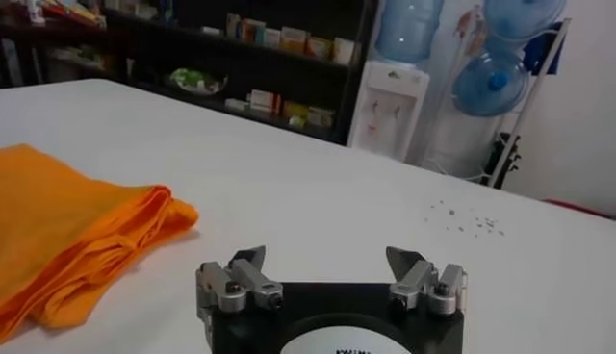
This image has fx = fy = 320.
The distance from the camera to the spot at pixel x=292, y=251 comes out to 1.1 feet.
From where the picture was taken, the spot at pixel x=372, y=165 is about 1.9 feet away.
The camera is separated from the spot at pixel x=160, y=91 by 6.4 feet.
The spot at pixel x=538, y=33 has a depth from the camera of 4.0 feet.
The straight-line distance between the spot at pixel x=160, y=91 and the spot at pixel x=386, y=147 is 4.6 feet.
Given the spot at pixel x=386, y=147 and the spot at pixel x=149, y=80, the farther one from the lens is the spot at pixel x=149, y=80.
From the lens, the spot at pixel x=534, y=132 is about 5.6 feet away.
